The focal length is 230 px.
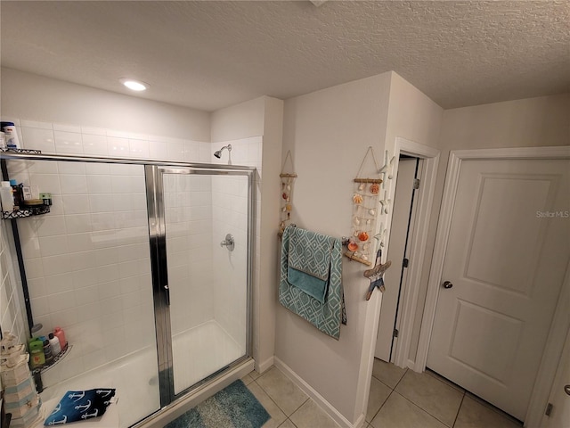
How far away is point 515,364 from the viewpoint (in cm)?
169

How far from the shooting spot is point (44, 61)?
1.28m

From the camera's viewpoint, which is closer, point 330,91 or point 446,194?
point 330,91

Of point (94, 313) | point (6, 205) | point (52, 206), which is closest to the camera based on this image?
point (6, 205)

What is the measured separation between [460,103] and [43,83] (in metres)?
2.81

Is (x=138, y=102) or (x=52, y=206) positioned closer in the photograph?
(x=52, y=206)

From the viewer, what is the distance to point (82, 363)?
1.87 m

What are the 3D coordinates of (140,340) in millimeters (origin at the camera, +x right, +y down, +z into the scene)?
(-1306, 1137, 2107)

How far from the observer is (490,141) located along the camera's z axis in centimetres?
165

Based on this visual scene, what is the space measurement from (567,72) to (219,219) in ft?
8.01

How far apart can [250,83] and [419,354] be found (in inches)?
103

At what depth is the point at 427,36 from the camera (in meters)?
0.91

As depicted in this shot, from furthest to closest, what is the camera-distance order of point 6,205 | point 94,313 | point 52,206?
point 94,313, point 52,206, point 6,205

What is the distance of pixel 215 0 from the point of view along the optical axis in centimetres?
76

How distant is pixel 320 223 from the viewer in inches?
64.9

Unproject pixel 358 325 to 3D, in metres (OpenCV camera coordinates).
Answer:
(0.47, 0.72, 1.50)

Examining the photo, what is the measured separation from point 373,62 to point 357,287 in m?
1.26

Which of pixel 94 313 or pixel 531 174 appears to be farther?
pixel 94 313

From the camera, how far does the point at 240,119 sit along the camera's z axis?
194 cm

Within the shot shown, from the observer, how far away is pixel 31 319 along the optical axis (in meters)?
1.62

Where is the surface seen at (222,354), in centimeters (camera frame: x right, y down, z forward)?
(-56, 126, 209)

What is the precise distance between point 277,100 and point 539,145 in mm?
1762

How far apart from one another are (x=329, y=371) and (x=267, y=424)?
549mm
